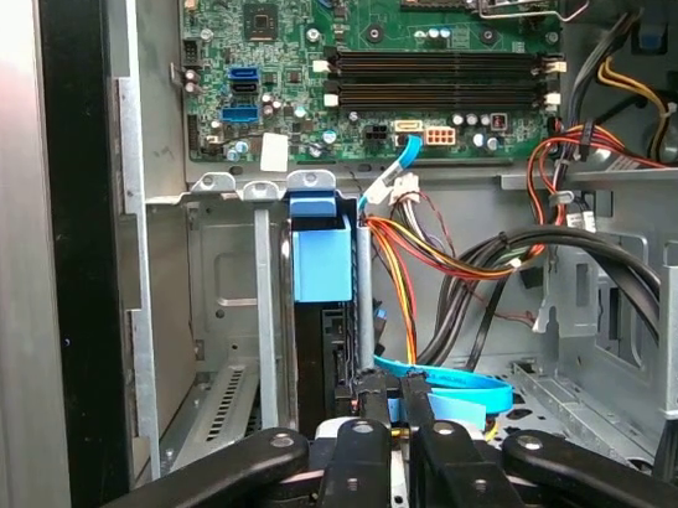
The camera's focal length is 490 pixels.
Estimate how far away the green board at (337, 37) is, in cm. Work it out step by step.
Actual size: about 24.1 cm
Endpoints: (184, 37), (558, 37)
Size in the image = 558 - 184 = 374 px
Depth = focal length * actual size / size in the image = 490 * 24.1 / 374 = 31.6 cm
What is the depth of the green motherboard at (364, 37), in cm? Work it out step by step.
Actual size: about 24.2 cm
Endpoints: (182, 37), (559, 37)
Size in the image = 559 - 182 = 377 px
Depth = focal length * actual size / size in the image = 490 * 24.2 / 377 = 31.5 cm
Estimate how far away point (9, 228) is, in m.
0.315
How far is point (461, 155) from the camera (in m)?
0.324
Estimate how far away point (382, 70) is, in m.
0.310
